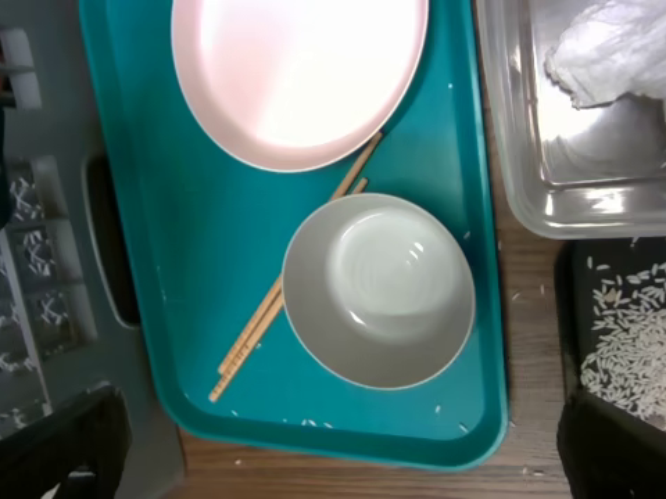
What's the camera's distance to pixel (47, 343) (mm)? Tell me briefly.
Answer:
Pixel (47, 343) is at a depth of 345 millimetres.
So how much further back is pixel (415, 198) than pixel (49, 431), then (mm)? Tell me briefly.
Answer:
Taking pixel (49, 431) as the reference, pixel (415, 198) is farther away by 219 millimetres.
From the camera, how far is pixel (541, 313) (mm)? Tell me briefly.
Answer:
The camera sees pixel (541, 313) at a depth of 271 millimetres.
Camera-to-pixel (197, 262) range (mm)? Tell me briefly.
Answer:
The camera sees pixel (197, 262) at a depth of 382 millimetres.
